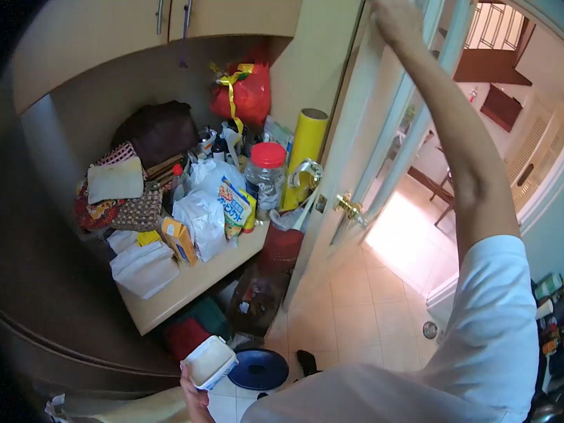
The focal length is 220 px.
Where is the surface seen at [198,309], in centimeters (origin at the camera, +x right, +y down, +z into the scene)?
(-37.7, 42.6, 84.0)

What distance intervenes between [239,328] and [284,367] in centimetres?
37.9

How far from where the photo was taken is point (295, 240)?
2.360 feet

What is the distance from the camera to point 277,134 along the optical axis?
0.74 metres

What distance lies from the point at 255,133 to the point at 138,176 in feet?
1.61

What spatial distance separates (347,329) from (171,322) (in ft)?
3.66

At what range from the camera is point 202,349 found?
0.43m

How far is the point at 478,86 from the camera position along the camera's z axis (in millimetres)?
1323

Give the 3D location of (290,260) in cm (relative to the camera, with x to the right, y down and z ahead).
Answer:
(3.1, 18.8, 81.8)

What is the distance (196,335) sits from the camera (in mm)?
769

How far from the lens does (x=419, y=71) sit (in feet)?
0.65

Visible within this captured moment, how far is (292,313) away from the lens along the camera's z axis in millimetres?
1306

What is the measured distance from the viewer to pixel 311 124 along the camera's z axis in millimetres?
581

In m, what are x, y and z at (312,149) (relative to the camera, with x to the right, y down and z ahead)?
(0.091, -0.188, 0.632)

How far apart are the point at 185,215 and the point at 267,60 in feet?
1.84

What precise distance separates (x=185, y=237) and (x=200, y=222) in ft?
0.23

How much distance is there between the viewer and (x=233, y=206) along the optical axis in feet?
2.25
